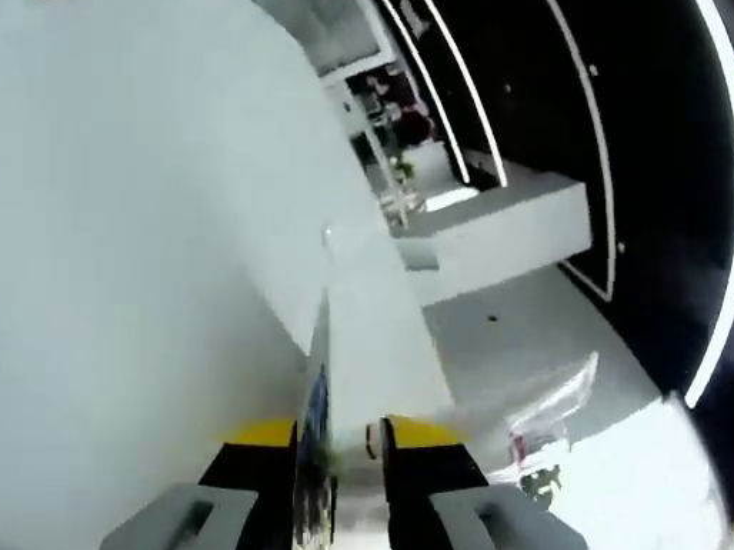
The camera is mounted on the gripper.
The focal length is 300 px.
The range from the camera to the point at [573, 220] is 2417 mm.
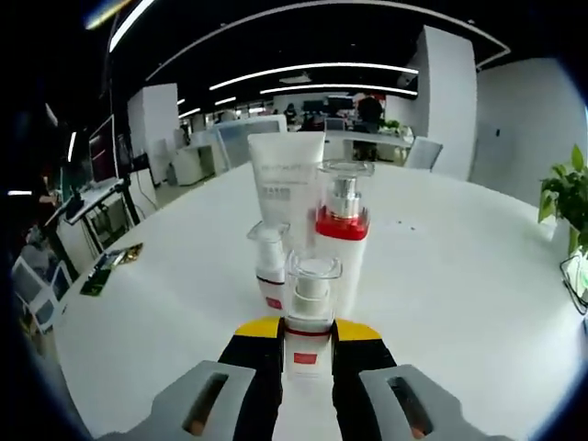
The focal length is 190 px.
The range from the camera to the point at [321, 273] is 89 mm.
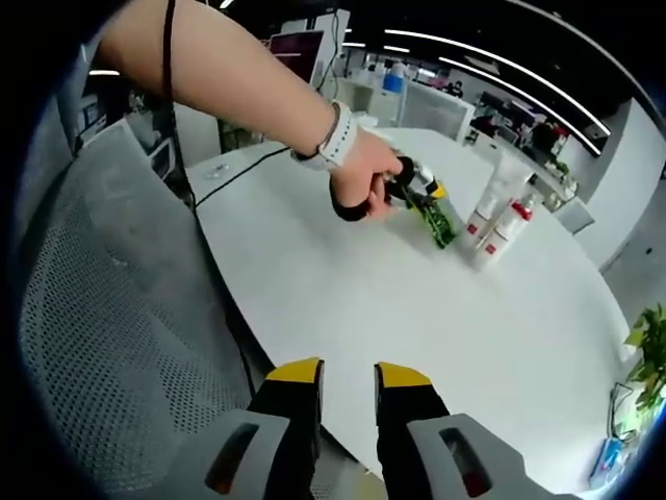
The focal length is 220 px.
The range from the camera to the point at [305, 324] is 225 mm.
